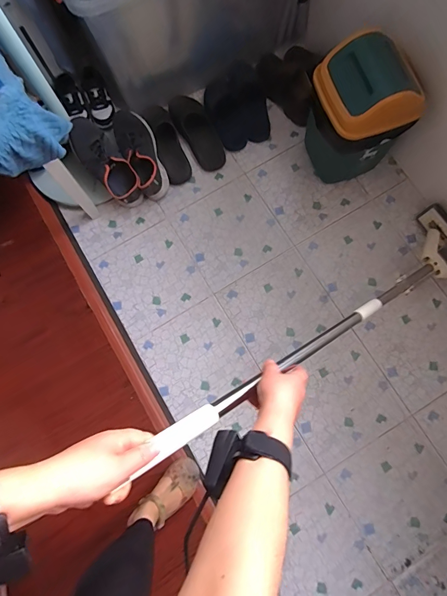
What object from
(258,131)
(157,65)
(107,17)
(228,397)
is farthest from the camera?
(258,131)

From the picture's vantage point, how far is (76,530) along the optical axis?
99.1 cm

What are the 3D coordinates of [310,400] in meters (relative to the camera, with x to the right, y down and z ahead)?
(0.259, 0.303, 1.060)

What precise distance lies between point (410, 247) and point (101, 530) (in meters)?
1.25

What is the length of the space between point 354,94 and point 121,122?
74.7cm

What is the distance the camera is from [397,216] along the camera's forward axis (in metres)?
1.20

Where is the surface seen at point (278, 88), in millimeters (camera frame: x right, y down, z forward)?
(194, -740, 1263)

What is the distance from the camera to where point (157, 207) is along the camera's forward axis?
1.22m

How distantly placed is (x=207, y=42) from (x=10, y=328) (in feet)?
3.67

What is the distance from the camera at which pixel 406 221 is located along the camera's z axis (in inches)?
47.07

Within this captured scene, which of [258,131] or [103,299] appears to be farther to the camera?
[258,131]

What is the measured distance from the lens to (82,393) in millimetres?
1087

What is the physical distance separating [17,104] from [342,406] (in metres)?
1.12

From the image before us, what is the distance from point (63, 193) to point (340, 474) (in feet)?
4.12

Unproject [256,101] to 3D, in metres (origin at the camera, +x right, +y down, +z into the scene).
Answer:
(0.117, -0.708, 1.288)

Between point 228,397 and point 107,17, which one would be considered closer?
point 228,397

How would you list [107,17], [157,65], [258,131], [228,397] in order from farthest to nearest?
[258,131]
[157,65]
[107,17]
[228,397]

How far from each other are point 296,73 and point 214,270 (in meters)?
0.72

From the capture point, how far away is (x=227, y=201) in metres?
1.22

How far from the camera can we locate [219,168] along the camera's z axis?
1254 millimetres

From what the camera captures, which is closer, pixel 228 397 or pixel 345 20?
pixel 228 397

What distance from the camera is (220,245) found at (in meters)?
1.19

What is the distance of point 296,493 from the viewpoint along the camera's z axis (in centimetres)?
100.8
